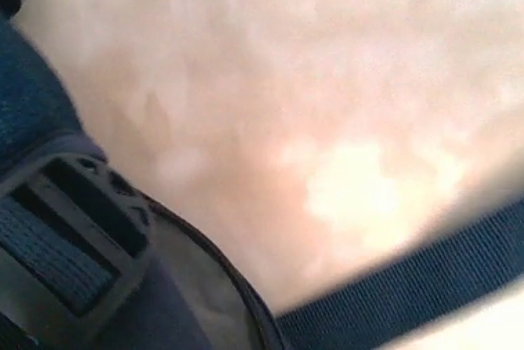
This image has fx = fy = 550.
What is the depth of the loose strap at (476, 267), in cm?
16.7
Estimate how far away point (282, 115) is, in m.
0.173
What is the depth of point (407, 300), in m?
0.170
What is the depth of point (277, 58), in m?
0.173
